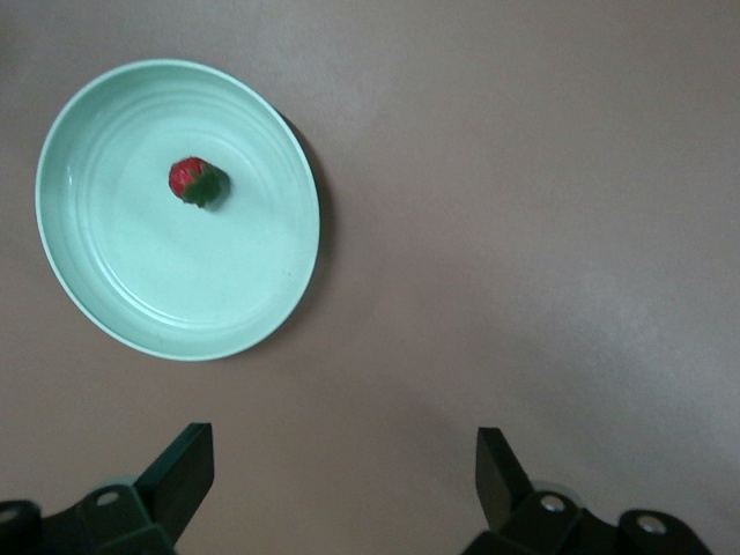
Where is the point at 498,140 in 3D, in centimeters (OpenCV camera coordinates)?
(8.1, -9.2, 29.0)

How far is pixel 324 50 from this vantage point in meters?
0.289

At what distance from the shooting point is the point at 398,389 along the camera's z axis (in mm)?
331

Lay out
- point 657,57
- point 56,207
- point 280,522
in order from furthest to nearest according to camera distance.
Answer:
1. point 280,522
2. point 56,207
3. point 657,57

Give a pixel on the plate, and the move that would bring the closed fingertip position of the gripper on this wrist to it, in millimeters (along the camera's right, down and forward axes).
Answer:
(174,272), offset (-135, -70, 162)

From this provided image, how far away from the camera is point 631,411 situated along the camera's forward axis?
1.042 ft

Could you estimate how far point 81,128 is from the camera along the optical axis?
299 mm

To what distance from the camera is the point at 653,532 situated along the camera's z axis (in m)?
0.092

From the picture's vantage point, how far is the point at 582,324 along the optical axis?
1.013ft

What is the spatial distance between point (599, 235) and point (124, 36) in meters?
0.346

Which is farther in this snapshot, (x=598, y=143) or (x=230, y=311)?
(x=230, y=311)

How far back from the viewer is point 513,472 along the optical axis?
0.119 meters

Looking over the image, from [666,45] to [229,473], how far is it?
42.9 cm

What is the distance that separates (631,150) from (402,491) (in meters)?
0.293

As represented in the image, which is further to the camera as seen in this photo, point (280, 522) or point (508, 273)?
point (280, 522)

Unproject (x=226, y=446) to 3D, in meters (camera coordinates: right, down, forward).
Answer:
(-0.117, 0.131, 0.355)

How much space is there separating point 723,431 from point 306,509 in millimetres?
314

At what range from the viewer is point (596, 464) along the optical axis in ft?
1.077
